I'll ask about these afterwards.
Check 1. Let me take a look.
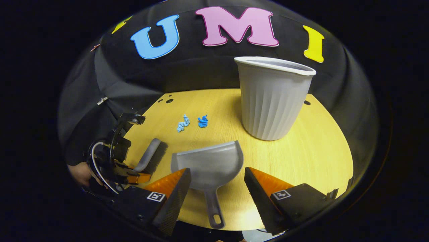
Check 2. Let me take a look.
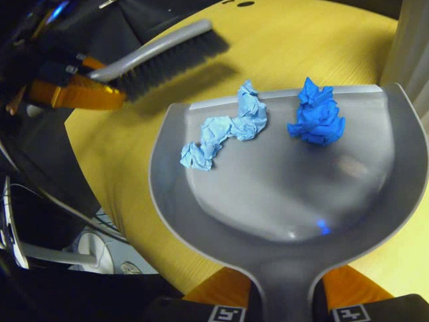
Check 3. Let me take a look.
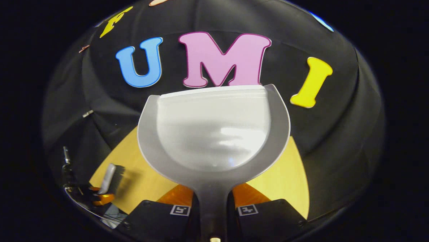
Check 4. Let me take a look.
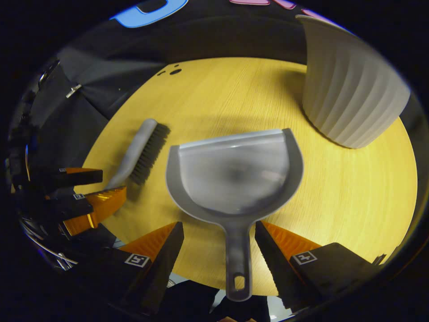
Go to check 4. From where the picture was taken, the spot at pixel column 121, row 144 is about 30 cm away.
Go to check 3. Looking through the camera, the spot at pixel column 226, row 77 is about 35 cm away.
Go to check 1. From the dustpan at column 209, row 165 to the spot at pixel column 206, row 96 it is 43 cm.
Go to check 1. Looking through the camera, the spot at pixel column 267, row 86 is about 17 cm away.
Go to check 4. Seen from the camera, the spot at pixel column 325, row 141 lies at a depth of 18 cm.
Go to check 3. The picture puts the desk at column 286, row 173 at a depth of 37 cm.
